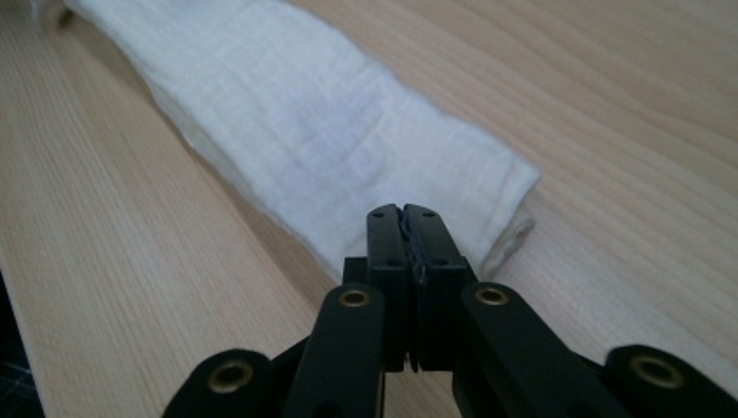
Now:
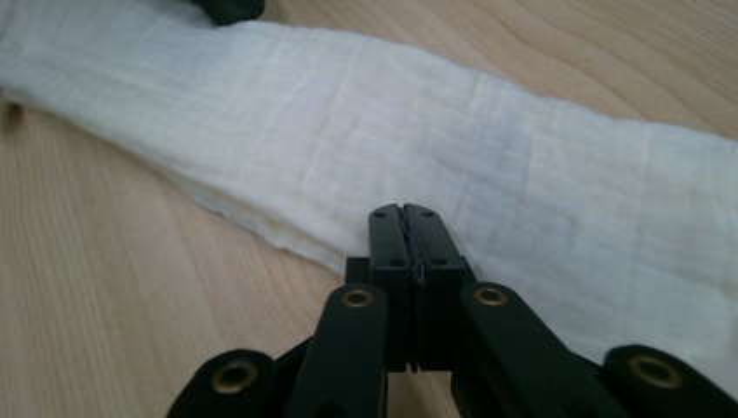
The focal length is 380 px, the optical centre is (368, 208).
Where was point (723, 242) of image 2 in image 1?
[538, 86]
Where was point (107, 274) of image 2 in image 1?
[111, 156]
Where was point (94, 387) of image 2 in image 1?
[110, 223]
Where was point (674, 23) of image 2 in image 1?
out of view
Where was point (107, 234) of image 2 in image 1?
[108, 131]
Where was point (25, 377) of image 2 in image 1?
[54, 225]
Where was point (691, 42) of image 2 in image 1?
out of view
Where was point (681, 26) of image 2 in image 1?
out of view
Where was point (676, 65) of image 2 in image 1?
out of view
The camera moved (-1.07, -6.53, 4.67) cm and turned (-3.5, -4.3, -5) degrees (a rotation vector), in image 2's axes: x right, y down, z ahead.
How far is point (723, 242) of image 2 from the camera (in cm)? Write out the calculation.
Same point in image 1: (538, 86)
Lens distortion: small
Corrected for the turn = (538, 86) rotated by (3.5, 4.3, 5) degrees = (589, 72)
Parallax in y = 72 - 242 = -170 px
Pixels from centre = 72 - 208 = -136 px
Depth = (focal length * move down - pixels from centre * move ahead) / parallax = (380 * (-6.53) - (-136) * 4.67) / (-170) = (-2481.4 - (-635.12)) / (-170) = -1846.28 / (-170) = 10.9 cm
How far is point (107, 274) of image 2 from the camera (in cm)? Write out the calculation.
Same point in image 1: (111, 156)
Lens distortion: small
Corrected for the turn = (111, 156) rotated by (3.5, 4.3, 5) degrees = (154, 115)
Parallax in y = 115 - 274 = -159 px
Pixels from centre = 115 - 208 = -93 px
Depth = (focal length * move down - pixels from centre * move ahead) / parallax = (380 * (-6.53) - (-93) * 4.67) / (-159) = (-2481.4 - (-434.31)) / (-159) = -2047.09 / (-159) = 12.9 cm
